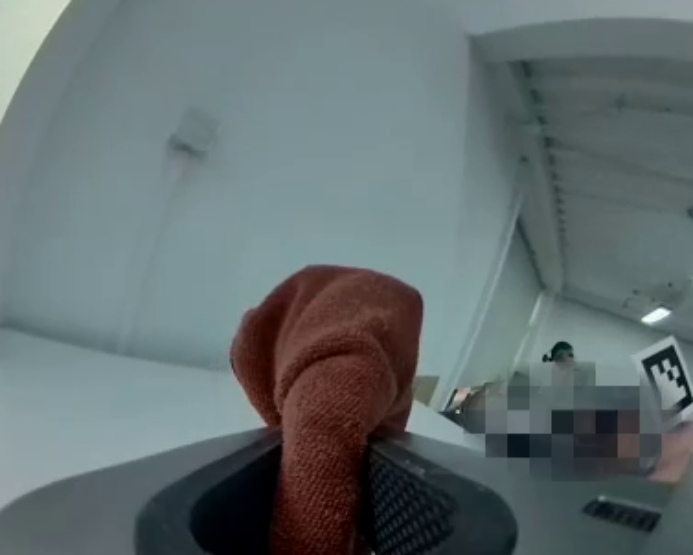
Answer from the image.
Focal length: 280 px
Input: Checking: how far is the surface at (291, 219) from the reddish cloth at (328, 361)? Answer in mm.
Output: Around 685 millimetres.
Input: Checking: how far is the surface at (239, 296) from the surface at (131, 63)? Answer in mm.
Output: Around 591 millimetres.
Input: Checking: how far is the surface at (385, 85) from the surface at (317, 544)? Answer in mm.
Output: Around 1079 millimetres.
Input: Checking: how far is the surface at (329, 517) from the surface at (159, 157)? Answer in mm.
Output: Around 653 millimetres.
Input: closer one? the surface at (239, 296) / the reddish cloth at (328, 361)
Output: The reddish cloth at (328, 361).
